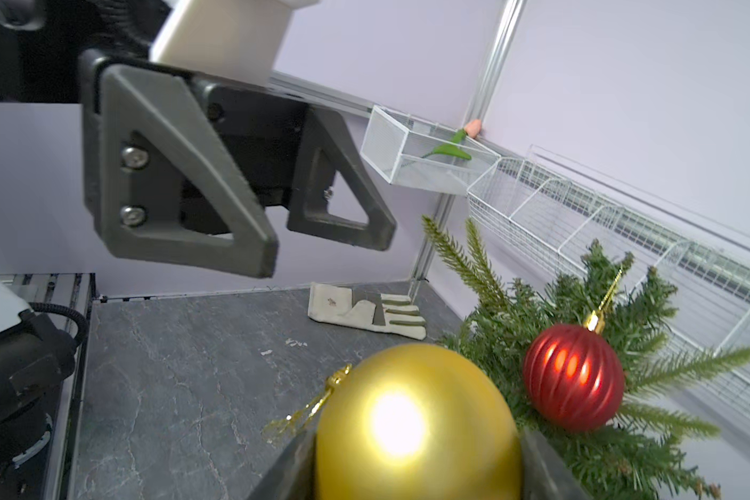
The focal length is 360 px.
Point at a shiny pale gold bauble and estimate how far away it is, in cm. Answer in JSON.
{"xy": [418, 478], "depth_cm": 7.6}
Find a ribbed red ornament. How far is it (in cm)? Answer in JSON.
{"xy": [575, 378], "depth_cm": 20.2}
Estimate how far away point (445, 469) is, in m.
0.077
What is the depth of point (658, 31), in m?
0.580
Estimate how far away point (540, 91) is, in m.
0.757
